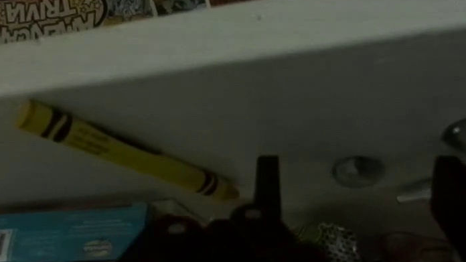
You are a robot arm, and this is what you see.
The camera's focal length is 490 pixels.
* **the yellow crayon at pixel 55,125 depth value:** 14.5 centimetres.
